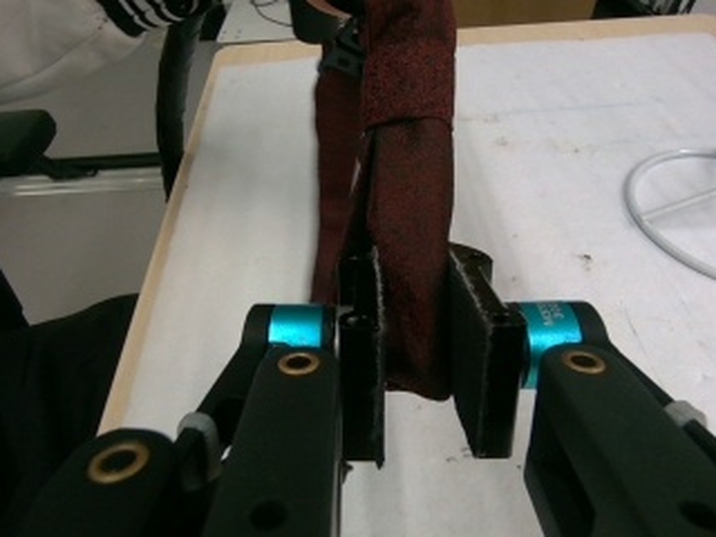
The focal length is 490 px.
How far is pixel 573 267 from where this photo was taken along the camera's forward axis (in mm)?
289

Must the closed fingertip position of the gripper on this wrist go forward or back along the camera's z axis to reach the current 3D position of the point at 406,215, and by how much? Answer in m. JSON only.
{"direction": "back", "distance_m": 0.027}

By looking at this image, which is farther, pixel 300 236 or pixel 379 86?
pixel 300 236

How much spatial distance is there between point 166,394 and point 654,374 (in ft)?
0.798

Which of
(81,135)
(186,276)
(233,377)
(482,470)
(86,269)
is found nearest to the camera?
(233,377)

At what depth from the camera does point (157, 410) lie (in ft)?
0.783

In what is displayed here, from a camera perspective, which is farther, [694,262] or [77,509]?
[694,262]

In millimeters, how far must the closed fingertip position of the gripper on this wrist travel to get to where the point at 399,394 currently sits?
139

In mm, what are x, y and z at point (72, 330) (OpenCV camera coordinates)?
(-262, 57, 446)

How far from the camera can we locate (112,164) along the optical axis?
4.828ft

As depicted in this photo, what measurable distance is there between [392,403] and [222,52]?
44.1cm

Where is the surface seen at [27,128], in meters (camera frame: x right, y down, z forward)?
(-0.279, -0.118, 0.409)

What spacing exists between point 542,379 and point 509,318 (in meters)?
0.011

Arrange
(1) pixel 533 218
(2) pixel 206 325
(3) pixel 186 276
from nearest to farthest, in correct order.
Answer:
(2) pixel 206 325 → (3) pixel 186 276 → (1) pixel 533 218

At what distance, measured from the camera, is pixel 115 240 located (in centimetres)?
128.0

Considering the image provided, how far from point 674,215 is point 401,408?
22.7cm

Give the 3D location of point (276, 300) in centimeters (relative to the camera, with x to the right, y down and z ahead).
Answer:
(-4.7, 1.9, 28.2)

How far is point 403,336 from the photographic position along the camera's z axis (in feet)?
0.300

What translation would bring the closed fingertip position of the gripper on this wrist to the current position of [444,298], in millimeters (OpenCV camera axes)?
(7, -1, -20)

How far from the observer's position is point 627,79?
0.441m

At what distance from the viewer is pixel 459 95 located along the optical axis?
43.3 cm

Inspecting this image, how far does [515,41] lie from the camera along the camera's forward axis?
1.653 feet

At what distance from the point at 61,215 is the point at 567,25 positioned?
1.354 metres

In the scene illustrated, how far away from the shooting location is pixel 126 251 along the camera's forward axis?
1252 millimetres

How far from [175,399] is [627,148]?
358 millimetres

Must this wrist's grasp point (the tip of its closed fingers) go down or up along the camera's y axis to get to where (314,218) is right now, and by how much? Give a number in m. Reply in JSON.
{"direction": "up", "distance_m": 0.040}

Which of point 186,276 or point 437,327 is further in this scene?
point 186,276
